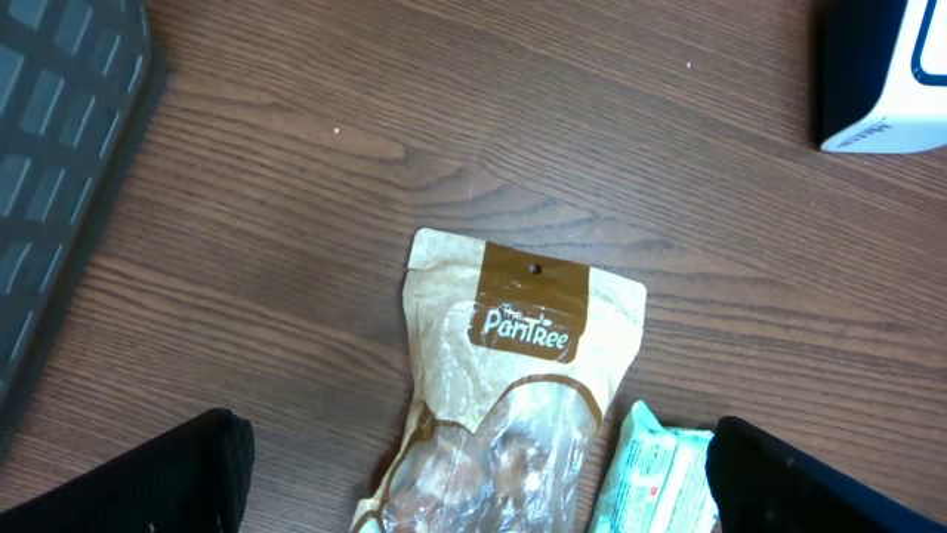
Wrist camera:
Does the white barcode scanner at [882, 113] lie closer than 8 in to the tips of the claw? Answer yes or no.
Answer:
no
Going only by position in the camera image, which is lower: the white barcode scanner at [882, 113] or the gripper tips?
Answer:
the gripper tips
